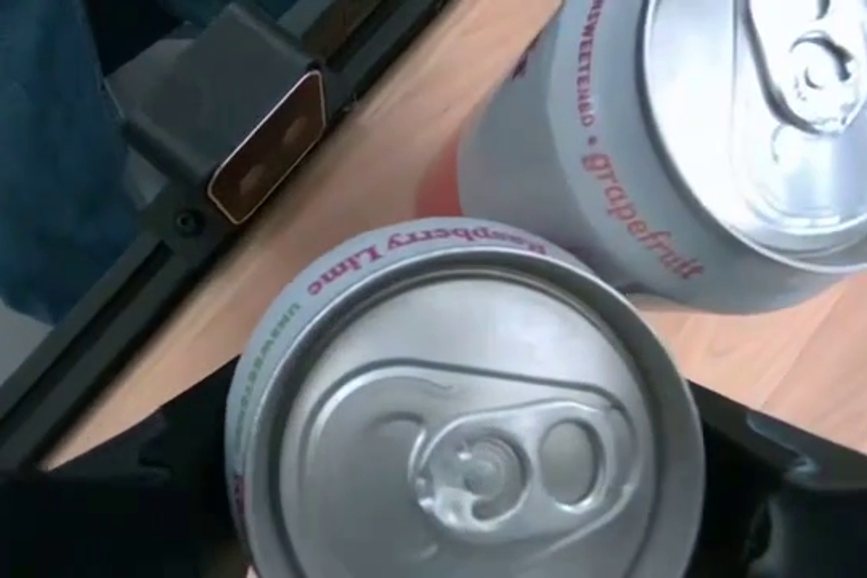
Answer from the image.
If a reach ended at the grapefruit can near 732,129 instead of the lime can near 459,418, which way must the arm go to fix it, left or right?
left

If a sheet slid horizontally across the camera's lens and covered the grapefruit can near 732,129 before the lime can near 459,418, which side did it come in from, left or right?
right

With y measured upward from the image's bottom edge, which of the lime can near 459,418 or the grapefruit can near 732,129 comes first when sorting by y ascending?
the lime can

